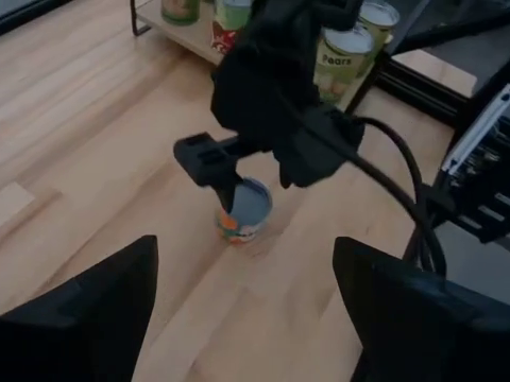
What distance separates the standing can at (248, 208) from the camera (m)? A rough figure will do. 0.38m
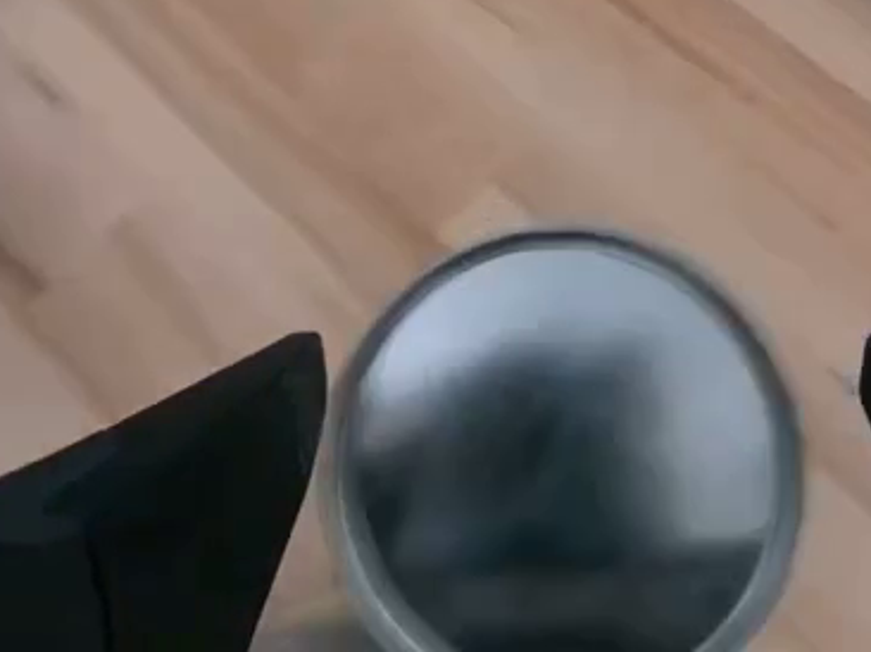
What distance separates the silver-topped can at (562, 436) from the camera (m)? A rough figure will do. 0.11m
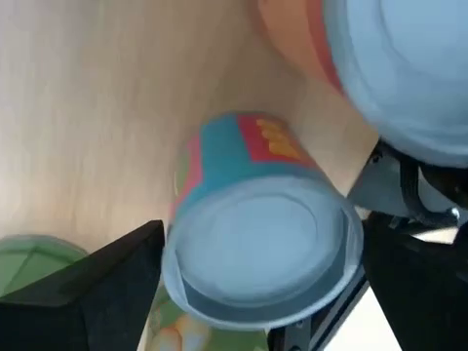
What distance separates the green can at (14, 263) from the camera (m)? A rough figure will do. 0.14m
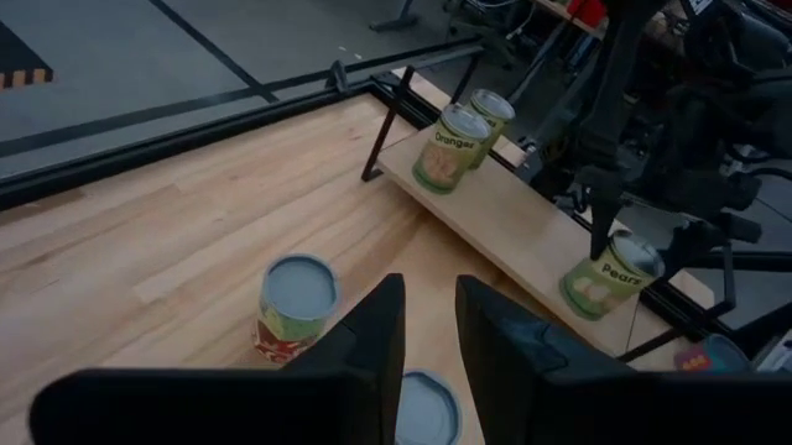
What distance separates the green-labelled can from the camera (m)? A rough figure will do. 0.46m
